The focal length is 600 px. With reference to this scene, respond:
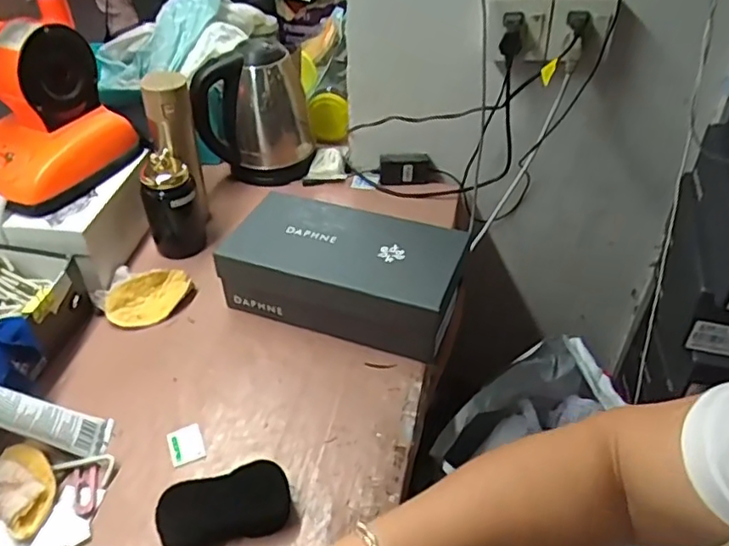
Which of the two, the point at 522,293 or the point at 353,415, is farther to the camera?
the point at 522,293

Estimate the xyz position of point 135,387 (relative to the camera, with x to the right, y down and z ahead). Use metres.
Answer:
(-0.275, 0.138, 0.713)

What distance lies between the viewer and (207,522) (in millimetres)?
572

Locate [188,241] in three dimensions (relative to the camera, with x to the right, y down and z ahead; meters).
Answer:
(-0.266, -0.048, 0.902)

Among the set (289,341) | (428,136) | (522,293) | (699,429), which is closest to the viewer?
(699,429)

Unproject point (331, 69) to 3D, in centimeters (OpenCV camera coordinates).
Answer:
(-6.7, -41.3, 121.2)

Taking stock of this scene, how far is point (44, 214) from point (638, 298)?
3.393 feet

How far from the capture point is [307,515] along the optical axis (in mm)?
596

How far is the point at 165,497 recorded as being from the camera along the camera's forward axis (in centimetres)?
57.6

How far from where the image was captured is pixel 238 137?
1013 millimetres

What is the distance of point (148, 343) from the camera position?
0.77 meters

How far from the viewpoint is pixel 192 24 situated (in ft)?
3.34

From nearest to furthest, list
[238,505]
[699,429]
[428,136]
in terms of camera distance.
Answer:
1. [699,429]
2. [238,505]
3. [428,136]

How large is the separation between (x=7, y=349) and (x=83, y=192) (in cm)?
28.8

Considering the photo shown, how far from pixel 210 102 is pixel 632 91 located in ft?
2.29

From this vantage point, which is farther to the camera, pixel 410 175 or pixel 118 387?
pixel 410 175

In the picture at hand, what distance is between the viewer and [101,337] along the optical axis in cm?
77.0

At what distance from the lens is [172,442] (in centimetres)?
66.0

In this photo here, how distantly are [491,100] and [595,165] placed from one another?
247 mm

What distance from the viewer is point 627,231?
1094 mm

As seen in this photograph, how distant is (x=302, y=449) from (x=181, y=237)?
0.40 metres

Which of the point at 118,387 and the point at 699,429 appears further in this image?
the point at 118,387

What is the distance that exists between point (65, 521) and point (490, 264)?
803 mm
